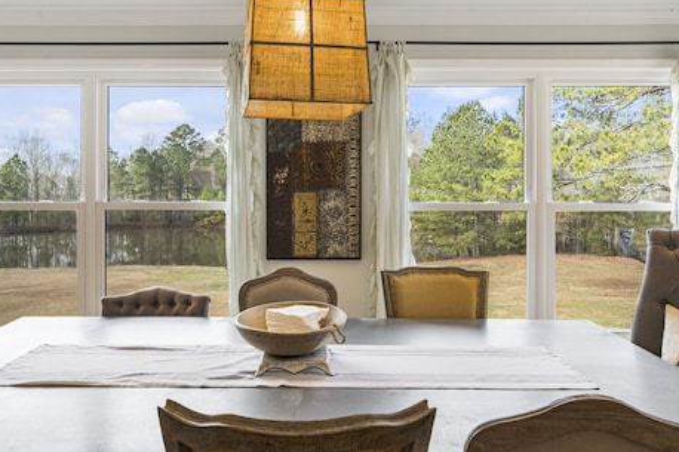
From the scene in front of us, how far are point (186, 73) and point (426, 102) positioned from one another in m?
1.51

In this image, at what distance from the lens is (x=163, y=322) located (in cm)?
250

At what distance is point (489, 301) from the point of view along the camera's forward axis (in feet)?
13.3

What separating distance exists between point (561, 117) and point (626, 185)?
0.59 meters

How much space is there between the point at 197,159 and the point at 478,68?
183 centimetres

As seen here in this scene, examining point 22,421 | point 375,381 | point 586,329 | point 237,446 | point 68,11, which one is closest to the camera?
point 237,446

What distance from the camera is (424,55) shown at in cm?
392

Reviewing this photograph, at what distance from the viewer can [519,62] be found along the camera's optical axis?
393 cm

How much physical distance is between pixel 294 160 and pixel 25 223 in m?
1.77

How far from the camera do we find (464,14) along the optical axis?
390cm

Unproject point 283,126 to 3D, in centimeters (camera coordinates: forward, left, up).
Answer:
(385, 34, 60)

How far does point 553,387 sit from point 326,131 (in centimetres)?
252

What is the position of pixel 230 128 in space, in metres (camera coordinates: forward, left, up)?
(3.80, 0.65, 0.58)

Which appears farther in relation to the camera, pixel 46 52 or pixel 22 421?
pixel 46 52

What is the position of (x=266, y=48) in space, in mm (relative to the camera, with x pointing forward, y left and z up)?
(1730, 199, 478)

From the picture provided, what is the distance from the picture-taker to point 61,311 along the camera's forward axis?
155 inches

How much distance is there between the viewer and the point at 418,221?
4028 millimetres

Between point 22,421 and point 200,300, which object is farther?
point 200,300

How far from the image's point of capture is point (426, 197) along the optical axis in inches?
159

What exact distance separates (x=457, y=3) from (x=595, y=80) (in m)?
1.01

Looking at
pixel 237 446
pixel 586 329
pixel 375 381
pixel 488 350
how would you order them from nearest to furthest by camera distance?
1. pixel 237 446
2. pixel 375 381
3. pixel 488 350
4. pixel 586 329

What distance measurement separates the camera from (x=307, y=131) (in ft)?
12.6
